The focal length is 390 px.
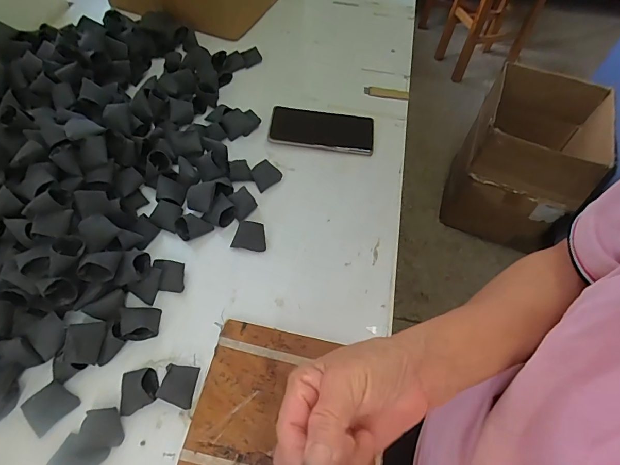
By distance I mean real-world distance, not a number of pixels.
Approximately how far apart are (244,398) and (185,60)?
1.846 feet

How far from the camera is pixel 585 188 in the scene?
3.748ft

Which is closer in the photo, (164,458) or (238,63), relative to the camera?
(164,458)

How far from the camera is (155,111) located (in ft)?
1.871

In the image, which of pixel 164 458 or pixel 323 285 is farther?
pixel 323 285

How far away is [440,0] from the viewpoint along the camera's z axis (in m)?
1.920

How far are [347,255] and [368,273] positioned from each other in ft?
0.115

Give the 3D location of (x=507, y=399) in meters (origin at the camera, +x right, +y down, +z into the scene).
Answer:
(0.144, 0.123, 0.293)

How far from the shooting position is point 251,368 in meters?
0.407

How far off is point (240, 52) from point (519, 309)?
24.56 inches

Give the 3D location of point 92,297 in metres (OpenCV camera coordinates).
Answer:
(-0.233, 0.070, 0.413)

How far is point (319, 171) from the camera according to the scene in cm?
58.1

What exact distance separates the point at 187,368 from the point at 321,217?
25.3 cm

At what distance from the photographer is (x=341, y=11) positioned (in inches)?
32.86

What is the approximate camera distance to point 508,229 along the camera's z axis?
1306 mm

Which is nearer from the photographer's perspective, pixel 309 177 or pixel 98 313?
pixel 98 313

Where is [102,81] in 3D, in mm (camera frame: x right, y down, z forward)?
(-322, -234, 602)

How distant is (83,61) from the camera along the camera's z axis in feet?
1.878

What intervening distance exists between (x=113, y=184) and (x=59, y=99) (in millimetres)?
176

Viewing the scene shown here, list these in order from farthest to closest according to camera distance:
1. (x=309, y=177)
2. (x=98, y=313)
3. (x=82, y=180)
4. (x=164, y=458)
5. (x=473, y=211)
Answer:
(x=473, y=211) → (x=309, y=177) → (x=82, y=180) → (x=98, y=313) → (x=164, y=458)

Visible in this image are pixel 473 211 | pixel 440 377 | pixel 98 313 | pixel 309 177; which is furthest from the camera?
pixel 473 211

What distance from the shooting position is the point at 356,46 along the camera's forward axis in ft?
2.907

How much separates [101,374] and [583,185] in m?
1.262
